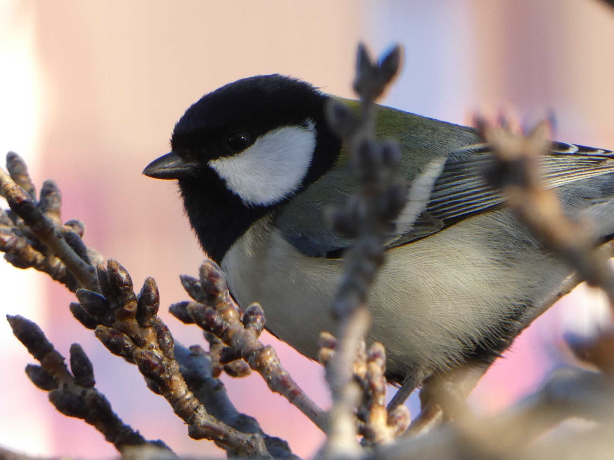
**Question:** What's the distance from my viewpoint to the twig at pixel (240, 334)? Roughly is fine.
**Answer:** 20 cm.

**Question:** What's farther from the viewpoint: the brown bud at pixel (148, 303) or the point at (205, 227)?
**Answer:** The point at (205, 227).

**Question:** Compute the norm of the vector from the brown bud at pixel (148, 303) to the twig at pixel (240, 334). Roughly is fine.
**Answer:** 2 cm.

**Question:** How far is the point at (54, 380) from the point at (335, 163)? Roughly is fine.
**Answer:** 10 cm.

